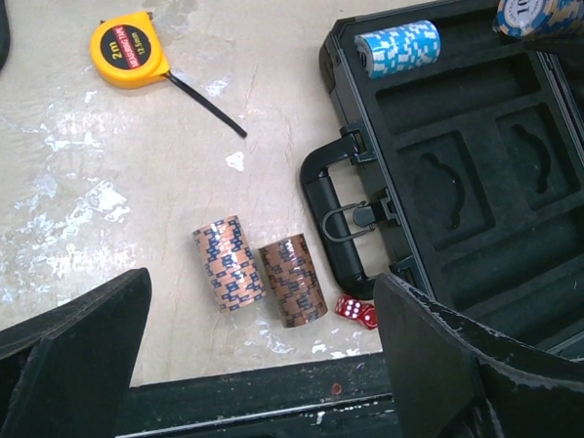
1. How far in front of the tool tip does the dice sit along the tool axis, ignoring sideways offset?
97 mm
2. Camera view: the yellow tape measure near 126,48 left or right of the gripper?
Left
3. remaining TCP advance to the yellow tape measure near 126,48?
249 mm
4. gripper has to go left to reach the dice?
No
